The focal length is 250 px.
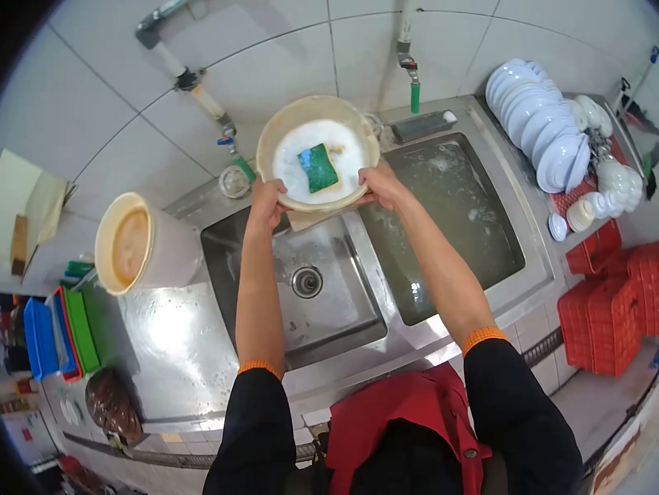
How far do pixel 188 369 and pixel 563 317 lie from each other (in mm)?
2072

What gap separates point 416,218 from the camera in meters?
0.393

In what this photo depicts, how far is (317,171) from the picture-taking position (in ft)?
1.712

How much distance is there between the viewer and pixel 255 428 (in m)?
0.263

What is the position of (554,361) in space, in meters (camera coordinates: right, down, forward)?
(1.551, 0.795, 1.103)

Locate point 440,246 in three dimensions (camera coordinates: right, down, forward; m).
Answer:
(0.170, -0.003, 0.365)

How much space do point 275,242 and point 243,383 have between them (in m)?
0.708

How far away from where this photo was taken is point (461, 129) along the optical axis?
2.118ft

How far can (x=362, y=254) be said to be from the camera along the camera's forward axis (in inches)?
24.63

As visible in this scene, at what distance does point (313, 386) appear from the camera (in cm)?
57.5

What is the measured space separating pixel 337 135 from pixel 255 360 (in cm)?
48.1

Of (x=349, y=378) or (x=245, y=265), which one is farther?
(x=349, y=378)

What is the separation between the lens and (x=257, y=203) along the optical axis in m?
0.437

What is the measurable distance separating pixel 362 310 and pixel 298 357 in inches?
12.07

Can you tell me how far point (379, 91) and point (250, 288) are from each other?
1.832 ft

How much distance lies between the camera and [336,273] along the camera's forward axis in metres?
0.936

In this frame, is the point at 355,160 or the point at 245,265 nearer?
the point at 245,265

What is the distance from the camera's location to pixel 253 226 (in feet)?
1.403

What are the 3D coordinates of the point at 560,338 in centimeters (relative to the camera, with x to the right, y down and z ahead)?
(159.9, 62.9, 113.3)

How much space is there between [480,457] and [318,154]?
0.579m

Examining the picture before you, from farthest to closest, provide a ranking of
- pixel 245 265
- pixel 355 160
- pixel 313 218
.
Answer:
pixel 313 218 → pixel 355 160 → pixel 245 265

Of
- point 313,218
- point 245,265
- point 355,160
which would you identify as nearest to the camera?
point 245,265

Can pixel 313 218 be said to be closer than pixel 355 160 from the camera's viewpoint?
No
